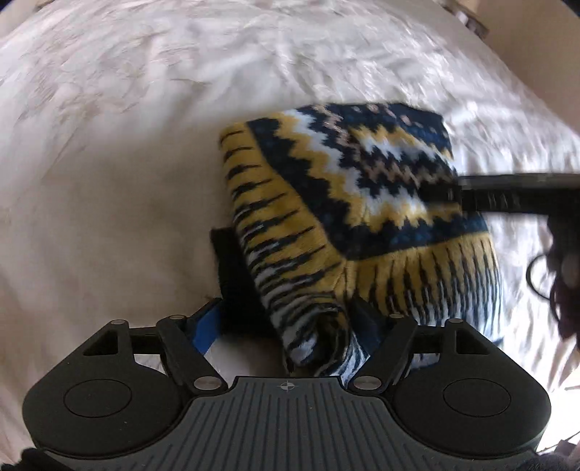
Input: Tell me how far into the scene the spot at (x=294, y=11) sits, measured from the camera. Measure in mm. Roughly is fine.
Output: 338 millimeters.
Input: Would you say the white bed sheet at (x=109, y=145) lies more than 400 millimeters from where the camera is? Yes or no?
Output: No.
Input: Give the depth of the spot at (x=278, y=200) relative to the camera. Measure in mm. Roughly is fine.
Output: 153 millimeters.
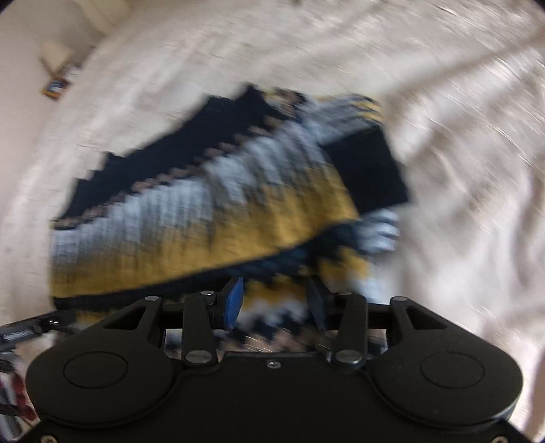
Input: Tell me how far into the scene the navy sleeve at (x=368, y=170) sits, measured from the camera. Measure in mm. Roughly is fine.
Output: 160 millimeters.
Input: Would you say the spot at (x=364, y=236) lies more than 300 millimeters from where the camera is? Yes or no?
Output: No.
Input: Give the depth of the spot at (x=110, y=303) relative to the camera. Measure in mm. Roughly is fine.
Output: 196 millimeters.
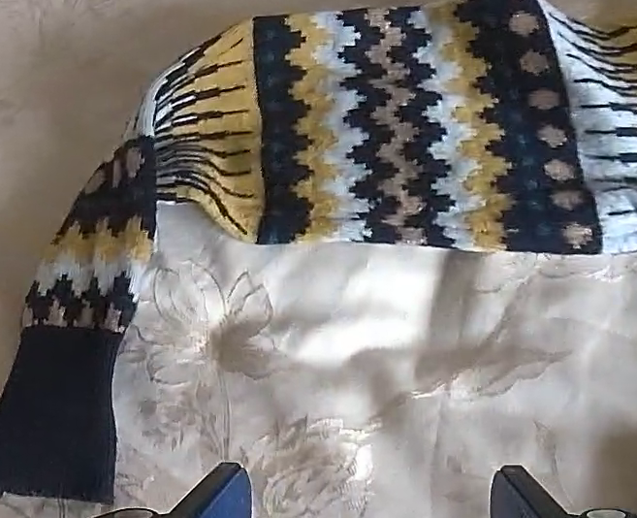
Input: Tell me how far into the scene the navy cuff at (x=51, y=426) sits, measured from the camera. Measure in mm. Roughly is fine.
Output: 247 millimeters.
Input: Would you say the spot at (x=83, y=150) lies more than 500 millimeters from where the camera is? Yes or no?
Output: No.
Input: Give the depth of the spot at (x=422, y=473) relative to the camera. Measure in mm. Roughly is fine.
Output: 253 millimeters.
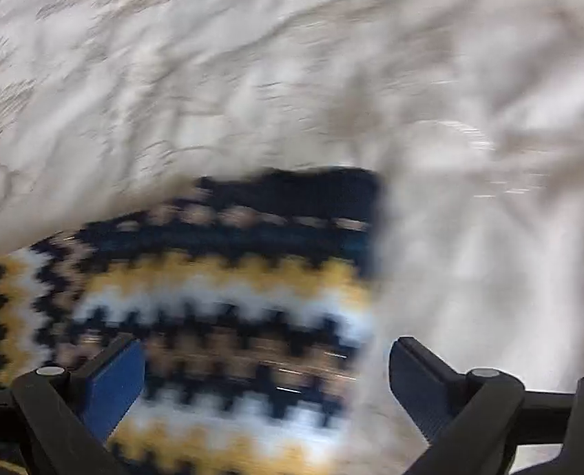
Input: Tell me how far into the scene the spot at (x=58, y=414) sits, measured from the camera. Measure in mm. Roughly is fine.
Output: 76 millimeters.
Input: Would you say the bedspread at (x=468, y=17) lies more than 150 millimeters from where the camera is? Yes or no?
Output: Yes.
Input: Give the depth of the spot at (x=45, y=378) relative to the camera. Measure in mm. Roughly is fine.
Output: 91 millimeters.
